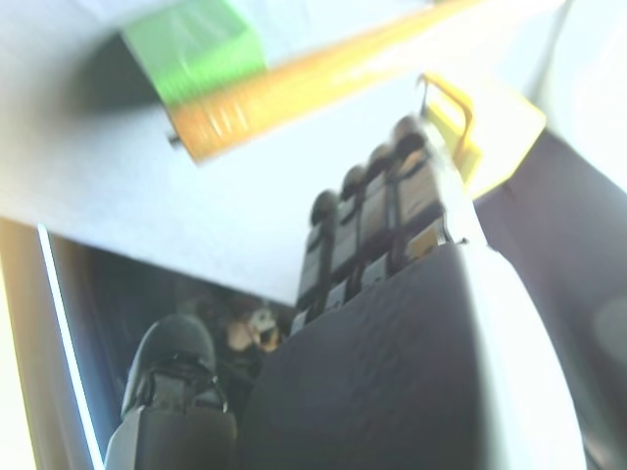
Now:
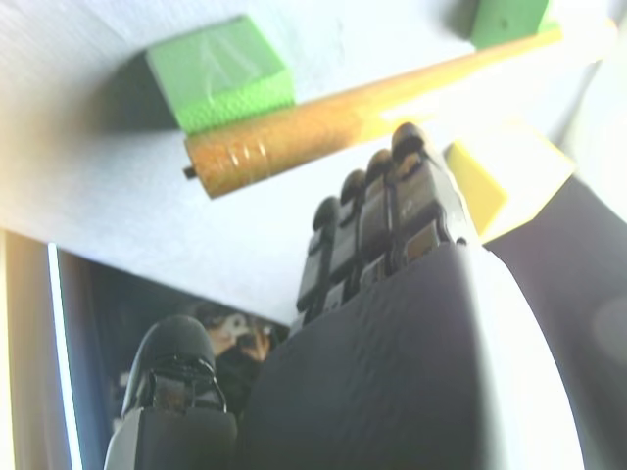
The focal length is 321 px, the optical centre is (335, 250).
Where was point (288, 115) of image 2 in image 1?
[260, 78]
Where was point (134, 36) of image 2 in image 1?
[108, 16]
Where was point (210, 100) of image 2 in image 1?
[185, 70]
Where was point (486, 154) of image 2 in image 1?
[461, 113]
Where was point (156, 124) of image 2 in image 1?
[137, 101]
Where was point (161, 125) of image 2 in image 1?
[141, 101]
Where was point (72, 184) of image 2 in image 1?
[62, 167]
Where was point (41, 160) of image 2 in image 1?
[31, 144]
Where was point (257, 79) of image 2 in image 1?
[228, 46]
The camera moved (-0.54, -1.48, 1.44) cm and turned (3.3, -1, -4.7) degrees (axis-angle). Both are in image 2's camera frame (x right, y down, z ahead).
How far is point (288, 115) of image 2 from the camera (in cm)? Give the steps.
Same point in image 1: (260, 78)
Lens distortion: small
Corrected for the turn = (260, 78) rotated by (-3.3, 1, 4.7) degrees = (281, 97)
Shift in y = 97 - 115 = -18 px
Pixels from centre = 97 - 250 = -153 px
Depth = (focal length × move down - pixels from centre × move ahead) / shift = (321 × (-1.48) - (-153) × 1.44) / (-18) = (-475.08 - (-220.32)) / (-18) = -254.76 / (-18) = 14.2 cm
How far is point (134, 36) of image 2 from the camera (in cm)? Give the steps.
Same point in image 1: (108, 16)
Lens distortion: small
Corrected for the turn = (108, 16) rotated by (-3.3, 1, 4.7) degrees = (143, 29)
Shift in x = 143 - 134 = 9 px, too small to triangulate
Estimated depth ≈ 15.0 cm
